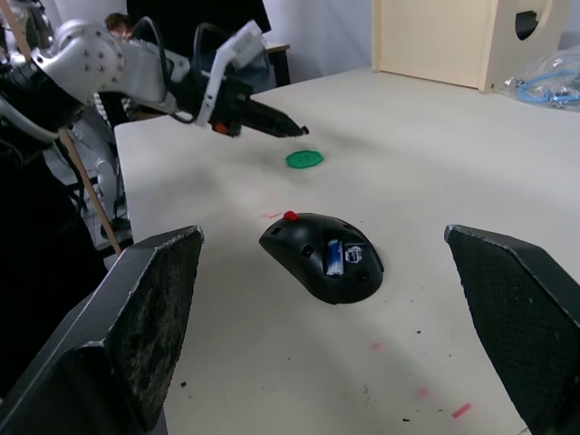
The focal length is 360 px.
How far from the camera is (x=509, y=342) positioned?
75mm

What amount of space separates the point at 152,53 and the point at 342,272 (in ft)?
0.937

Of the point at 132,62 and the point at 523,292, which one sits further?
the point at 132,62

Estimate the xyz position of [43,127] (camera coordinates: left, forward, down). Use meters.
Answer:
(0.228, 0.325, -0.078)

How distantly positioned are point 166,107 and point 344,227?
0.782 feet

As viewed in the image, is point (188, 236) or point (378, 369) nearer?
point (188, 236)

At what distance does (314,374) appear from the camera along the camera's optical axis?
8.00 inches

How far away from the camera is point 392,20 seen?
2.487 feet

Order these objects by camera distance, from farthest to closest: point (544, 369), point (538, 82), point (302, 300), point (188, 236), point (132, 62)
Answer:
point (538, 82)
point (132, 62)
point (302, 300)
point (188, 236)
point (544, 369)

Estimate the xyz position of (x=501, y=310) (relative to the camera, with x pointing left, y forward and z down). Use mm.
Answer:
(-46, 77, 21)

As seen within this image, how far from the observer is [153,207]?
1.287ft

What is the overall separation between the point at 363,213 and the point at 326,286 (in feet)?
0.392

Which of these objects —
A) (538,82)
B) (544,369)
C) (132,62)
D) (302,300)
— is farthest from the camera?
(538,82)

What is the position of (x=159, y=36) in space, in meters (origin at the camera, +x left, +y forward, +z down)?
(0.127, 0.343, -0.170)

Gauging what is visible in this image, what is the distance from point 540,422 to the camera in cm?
6.6

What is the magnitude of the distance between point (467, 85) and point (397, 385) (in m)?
0.626

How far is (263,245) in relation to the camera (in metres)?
0.297

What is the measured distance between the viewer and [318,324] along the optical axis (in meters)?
0.234

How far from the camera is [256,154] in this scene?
1.604ft

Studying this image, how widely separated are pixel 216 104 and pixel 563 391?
374 mm

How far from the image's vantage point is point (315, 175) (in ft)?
1.370

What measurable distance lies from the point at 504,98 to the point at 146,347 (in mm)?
685

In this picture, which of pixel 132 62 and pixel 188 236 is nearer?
pixel 188 236
